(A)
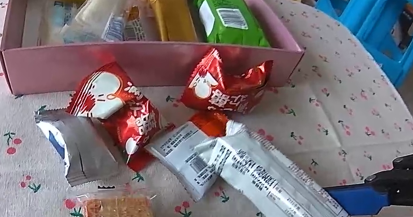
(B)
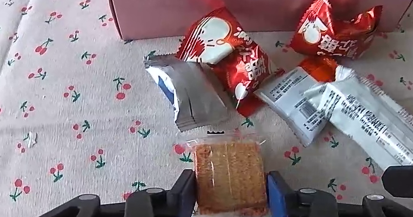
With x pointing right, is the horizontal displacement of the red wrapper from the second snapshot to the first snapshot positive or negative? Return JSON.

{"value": "negative"}

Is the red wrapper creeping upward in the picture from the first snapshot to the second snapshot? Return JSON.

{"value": "yes"}

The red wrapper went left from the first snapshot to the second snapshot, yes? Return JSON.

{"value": "no"}

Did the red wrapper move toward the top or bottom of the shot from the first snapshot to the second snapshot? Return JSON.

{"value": "top"}

